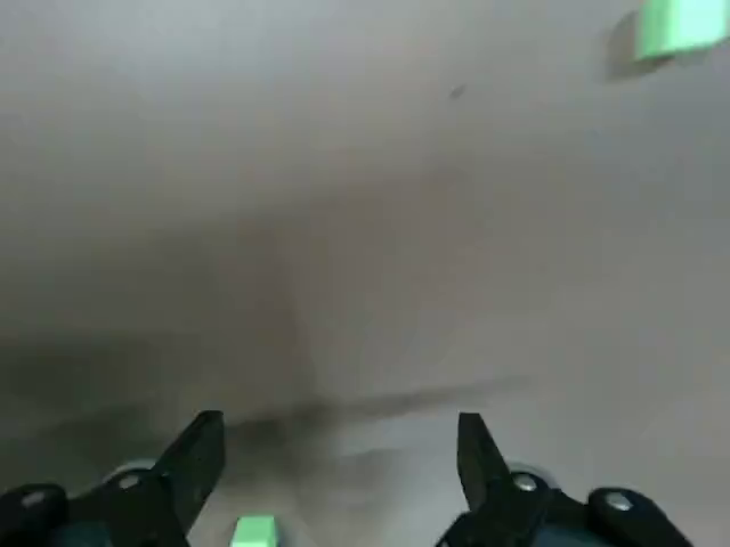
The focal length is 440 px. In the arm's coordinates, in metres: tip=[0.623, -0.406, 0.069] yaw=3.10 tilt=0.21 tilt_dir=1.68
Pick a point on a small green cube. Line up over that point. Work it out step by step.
Small green cube: pixel (254, 530)
Going straight down, the gripper lands at: (348, 337)
Error right in the image ≈ -0.053 m
Error up in the image ≈ -0.107 m
Image right, in the arm's axes = (cos(yaw), sin(yaw)) = (cos(3.10), sin(3.10)) = (-0.999, 0.042)
Image up, in the arm's axes = (-sin(yaw), cos(yaw)) = (-0.042, -0.999)
Move = error right × image right + error up × image up = -0.053 × (-0.999, 0.042) + (-0.107) × (-0.042, -0.999) = (0.057, 0.105) m
Goal = tip + move = (0.623, -0.406) + (0.057, 0.105) = (0.680, -0.301) m
Length of the move = √(0.057² + 0.105²) = 0.119 m
Lined up already (within 0.02 m)? 0.119 ≥ 0.02, so no
